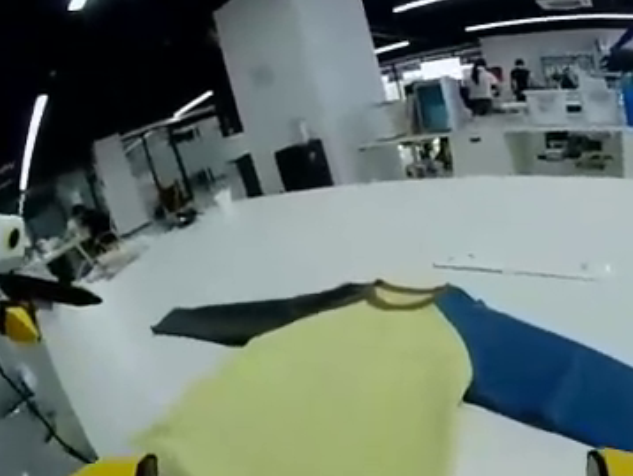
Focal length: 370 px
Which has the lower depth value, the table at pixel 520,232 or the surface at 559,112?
the table at pixel 520,232

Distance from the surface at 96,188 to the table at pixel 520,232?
6.52 m

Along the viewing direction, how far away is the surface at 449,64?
4.71 m

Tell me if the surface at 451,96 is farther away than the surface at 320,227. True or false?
true

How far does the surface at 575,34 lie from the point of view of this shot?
4.81 m

